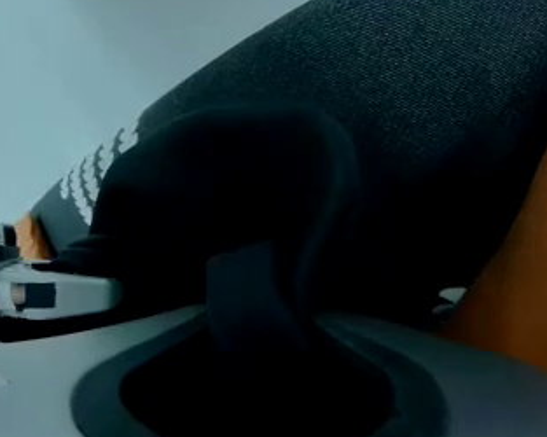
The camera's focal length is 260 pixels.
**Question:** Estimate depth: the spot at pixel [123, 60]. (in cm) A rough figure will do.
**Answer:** Close to 26 cm.

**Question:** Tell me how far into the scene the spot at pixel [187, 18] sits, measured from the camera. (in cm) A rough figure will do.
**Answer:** Somewhere near 22 cm.

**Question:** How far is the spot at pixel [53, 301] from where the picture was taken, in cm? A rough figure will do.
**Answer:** Close to 15 cm.

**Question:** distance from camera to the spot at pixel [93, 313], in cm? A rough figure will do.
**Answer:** The spot at pixel [93, 313] sits about 17 cm away.

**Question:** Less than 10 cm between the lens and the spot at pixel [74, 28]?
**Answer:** No

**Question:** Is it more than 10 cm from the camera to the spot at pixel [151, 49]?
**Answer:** Yes

